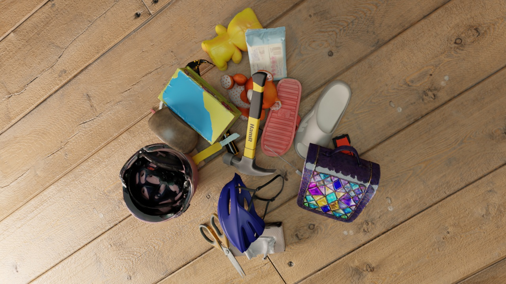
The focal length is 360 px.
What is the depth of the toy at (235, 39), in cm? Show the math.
Opposite edges: (210, 57), (258, 20)
Real size parallel to the image plane ~ 18.5 cm
Size in pixels = sqrt((258 - 210)**2 + (57 - 20)**2) = 61 px
Depth = focal length * real size / size in pixels = 360 * 18.5 / 61 = 109.2 cm
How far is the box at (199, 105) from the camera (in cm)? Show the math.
Opposite edges: (170, 78), (228, 128)
Real size parallel to the image plane ~ 22.6 cm
Size in pixels = sqrt((228 - 170)**2 + (128 - 78)**2) = 77 px
Depth = focal length * real size / size in pixels = 360 * 22.6 / 77 = 105.7 cm
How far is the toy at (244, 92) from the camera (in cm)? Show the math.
Opposite edges: (222, 86), (276, 86)
Real size parallel to the image plane ~ 16.0 cm
Size in pixels = 276 - 222 = 54 px
Depth = focal length * real size / size in pixels = 360 * 16.0 / 54 = 106.7 cm
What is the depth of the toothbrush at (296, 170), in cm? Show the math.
Opposite edges: (265, 145), (301, 175)
Real size parallel to the image plane ~ 14.4 cm
Size in pixels = sqrt((301 - 265)**2 + (175 - 145)**2) = 47 px
Depth = focal length * real size / size in pixels = 360 * 14.4 / 47 = 110.3 cm
